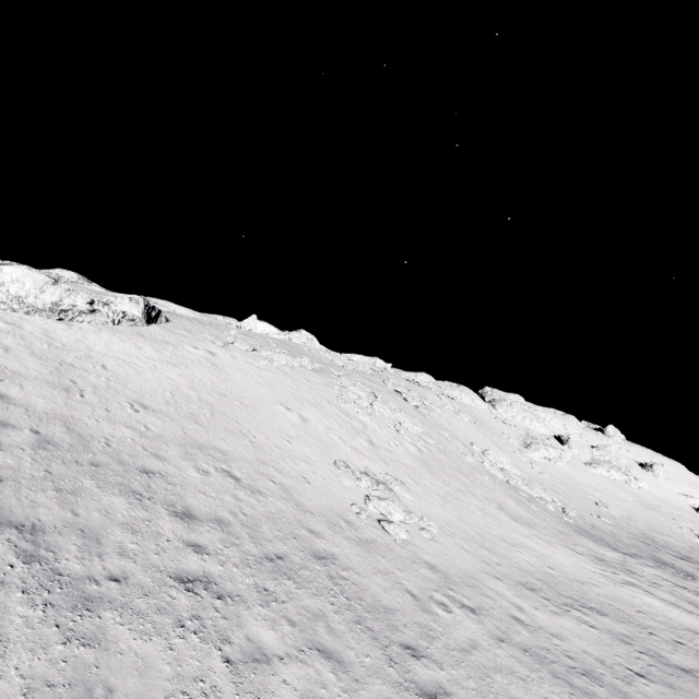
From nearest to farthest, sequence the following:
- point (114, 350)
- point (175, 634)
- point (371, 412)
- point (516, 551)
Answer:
1. point (175, 634)
2. point (516, 551)
3. point (114, 350)
4. point (371, 412)

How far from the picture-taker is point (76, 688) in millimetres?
4922

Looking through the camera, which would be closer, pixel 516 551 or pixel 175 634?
pixel 175 634

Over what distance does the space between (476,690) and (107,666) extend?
791 cm

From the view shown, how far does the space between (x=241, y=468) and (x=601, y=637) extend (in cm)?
1470

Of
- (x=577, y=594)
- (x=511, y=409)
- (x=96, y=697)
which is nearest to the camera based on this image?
(x=96, y=697)

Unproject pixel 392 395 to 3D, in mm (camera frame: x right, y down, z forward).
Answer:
(4332, 4661, 35094)

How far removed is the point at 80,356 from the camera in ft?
55.4

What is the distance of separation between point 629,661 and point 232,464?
1545 cm

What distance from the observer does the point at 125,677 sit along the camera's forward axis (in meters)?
5.33

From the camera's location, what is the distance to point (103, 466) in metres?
10.0

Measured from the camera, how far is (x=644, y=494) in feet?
178

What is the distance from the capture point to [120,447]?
11344mm

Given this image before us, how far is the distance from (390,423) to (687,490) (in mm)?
68542

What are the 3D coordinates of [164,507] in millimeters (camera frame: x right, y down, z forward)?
(-5078, 4329, 9586)

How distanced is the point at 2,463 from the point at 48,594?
4319mm

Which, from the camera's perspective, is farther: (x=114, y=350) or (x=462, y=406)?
(x=462, y=406)

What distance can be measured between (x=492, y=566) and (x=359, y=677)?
397 inches

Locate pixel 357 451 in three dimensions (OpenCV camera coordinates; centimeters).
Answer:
(47, 588, 2012)

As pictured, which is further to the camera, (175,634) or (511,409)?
(511,409)

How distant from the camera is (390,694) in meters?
7.15

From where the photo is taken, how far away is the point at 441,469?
2359 centimetres

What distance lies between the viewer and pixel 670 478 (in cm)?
6384
